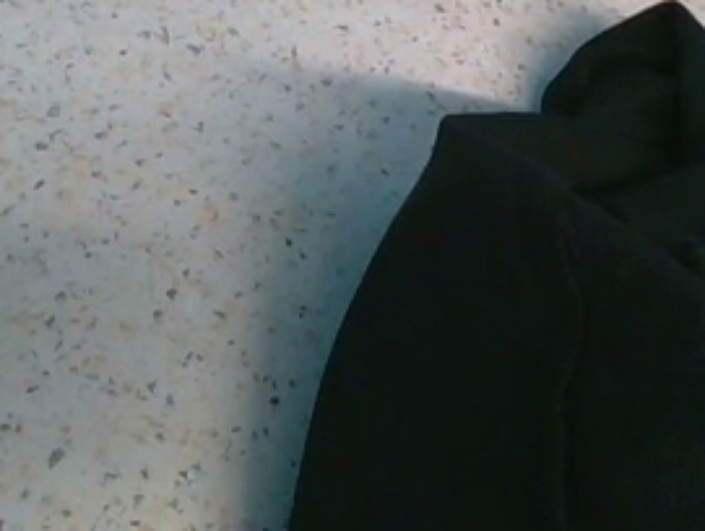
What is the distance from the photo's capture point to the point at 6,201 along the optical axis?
262 millimetres

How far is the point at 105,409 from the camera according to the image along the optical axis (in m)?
0.25

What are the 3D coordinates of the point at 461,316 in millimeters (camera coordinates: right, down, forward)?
(25, 11, 225)

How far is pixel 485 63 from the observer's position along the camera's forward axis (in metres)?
0.34

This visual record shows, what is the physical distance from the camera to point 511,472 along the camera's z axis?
209 millimetres

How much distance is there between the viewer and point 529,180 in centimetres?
22.4

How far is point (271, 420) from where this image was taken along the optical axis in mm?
264

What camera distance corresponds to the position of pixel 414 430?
226mm

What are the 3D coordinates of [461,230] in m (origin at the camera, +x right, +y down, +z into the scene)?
(0.025, -0.008, 0.228)

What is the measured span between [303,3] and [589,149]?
0.10 metres

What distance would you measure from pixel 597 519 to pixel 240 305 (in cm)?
11.5

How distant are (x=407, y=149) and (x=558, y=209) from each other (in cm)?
10.3

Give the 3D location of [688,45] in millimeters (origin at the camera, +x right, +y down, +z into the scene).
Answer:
(105, -69, 305)

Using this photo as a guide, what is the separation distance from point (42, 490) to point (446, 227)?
10.8 cm

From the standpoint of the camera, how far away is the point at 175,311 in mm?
266

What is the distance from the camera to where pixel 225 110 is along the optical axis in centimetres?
29.6

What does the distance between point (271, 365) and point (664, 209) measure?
113 mm

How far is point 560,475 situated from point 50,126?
16.2 cm
